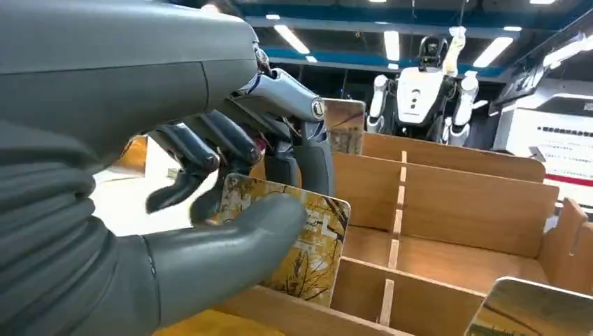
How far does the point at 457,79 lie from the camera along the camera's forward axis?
1.96m

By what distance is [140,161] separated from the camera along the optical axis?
23.65 inches

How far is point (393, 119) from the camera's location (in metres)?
2.22

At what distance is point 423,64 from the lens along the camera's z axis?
2111 millimetres

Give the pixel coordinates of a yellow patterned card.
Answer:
(311, 241)

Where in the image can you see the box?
(447, 203)
